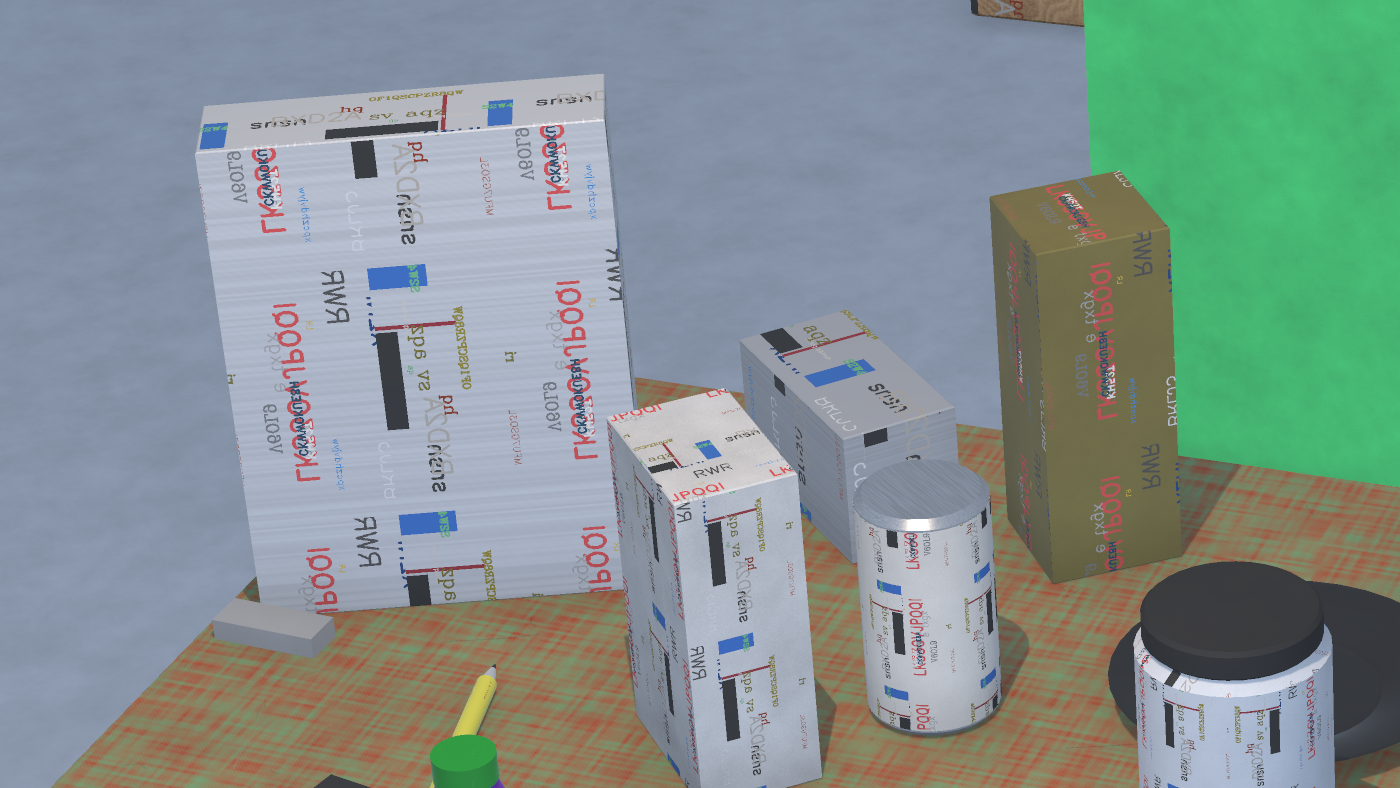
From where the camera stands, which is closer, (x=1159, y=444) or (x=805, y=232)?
(x=1159, y=444)

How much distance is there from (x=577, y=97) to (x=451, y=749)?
0.386 metres

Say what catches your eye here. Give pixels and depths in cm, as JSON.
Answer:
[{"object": "box", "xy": [715, 593], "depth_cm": 219.0}]

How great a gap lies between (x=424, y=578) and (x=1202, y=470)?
41.8 cm

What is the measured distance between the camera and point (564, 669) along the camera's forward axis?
2.365m

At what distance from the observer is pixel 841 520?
2430mm

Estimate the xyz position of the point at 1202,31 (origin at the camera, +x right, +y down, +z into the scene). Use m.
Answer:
(0.390, -0.281, 3.633)

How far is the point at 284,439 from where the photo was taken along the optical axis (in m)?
2.381

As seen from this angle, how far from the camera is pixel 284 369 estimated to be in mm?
2362

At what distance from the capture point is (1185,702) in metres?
2.067

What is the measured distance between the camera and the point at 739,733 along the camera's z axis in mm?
2229

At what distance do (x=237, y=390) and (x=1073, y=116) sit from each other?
86.19 inches

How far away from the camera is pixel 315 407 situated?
7.785 ft

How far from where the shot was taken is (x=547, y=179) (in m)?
2.314

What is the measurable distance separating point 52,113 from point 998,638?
8.284 feet

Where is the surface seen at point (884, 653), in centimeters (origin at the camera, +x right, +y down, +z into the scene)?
(8.9, 12.6, 226.7)

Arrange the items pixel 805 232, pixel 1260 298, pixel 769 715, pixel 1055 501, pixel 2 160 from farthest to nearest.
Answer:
pixel 2 160
pixel 805 232
pixel 1260 298
pixel 1055 501
pixel 769 715

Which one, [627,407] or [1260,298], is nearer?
[627,407]
